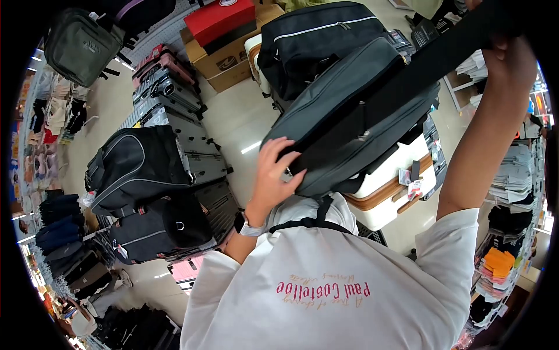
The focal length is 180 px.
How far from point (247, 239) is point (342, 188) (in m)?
0.241

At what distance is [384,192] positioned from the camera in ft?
2.156

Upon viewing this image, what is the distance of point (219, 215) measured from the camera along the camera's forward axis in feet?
2.972

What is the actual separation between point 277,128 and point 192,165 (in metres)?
0.544

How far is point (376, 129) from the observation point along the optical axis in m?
0.306

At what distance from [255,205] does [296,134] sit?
0.547 feet

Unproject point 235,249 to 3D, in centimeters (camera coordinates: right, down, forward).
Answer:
(-11.0, 17.4, 36.1)

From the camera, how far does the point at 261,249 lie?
13.23 inches

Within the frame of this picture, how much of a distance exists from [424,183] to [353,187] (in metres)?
0.572

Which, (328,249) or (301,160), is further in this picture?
(301,160)

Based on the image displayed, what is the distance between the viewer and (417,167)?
25.47 inches

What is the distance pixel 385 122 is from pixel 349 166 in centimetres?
11.7

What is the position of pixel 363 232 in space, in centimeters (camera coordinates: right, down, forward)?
(47.8, 37.9, 97.3)

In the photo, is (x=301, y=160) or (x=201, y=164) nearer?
(x=301, y=160)

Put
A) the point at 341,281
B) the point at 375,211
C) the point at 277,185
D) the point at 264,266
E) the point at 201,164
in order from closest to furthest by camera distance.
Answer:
the point at 341,281 → the point at 264,266 → the point at 277,185 → the point at 375,211 → the point at 201,164

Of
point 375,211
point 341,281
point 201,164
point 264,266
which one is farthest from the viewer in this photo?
point 201,164

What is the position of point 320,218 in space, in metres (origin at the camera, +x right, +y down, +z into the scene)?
(0.082, 0.111, 0.399)

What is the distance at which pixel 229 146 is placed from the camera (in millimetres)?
1280

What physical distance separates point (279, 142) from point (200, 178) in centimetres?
59.2

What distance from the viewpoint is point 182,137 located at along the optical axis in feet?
2.555

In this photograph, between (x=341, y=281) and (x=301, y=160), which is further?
(x=301, y=160)

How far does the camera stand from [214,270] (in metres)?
0.295

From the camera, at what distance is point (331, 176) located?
1.188 feet
